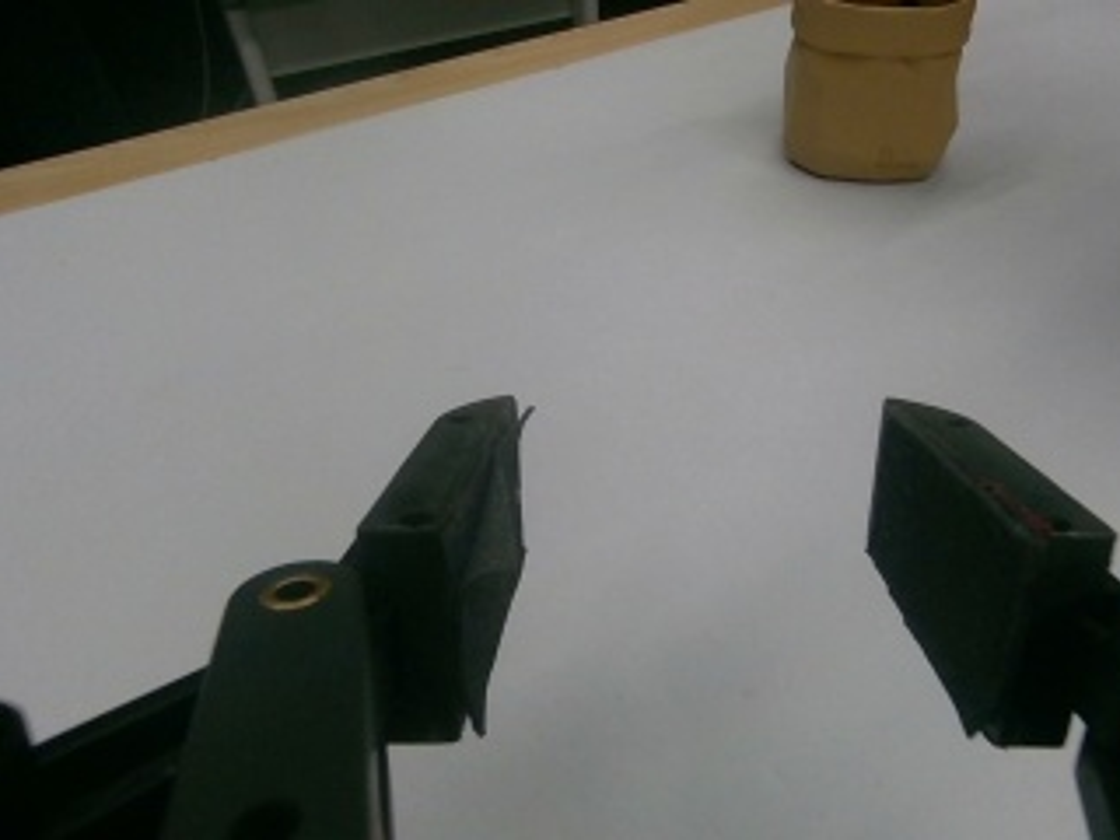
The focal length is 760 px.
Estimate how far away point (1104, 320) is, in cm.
28.9
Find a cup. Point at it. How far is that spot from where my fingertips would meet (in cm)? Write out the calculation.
Where the fingertips would meet: pixel (692, 470), depth ≈ 11.4 cm
Cup: pixel (876, 89), depth ≈ 32.5 cm
Ahead = object depth - fingertip depth = 32.5 - 11.4 = 21.1 cm
Right of the fingertips ≈ 9.8 cm
Down from the fingertips ≈ -15.0 cm
Straight-line distance = √(ahead² + right² + down²) = √(21.1² + 9.8² + (-15.0)²) = 27.7 cm
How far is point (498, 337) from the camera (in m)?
0.28
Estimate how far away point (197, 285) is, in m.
0.31
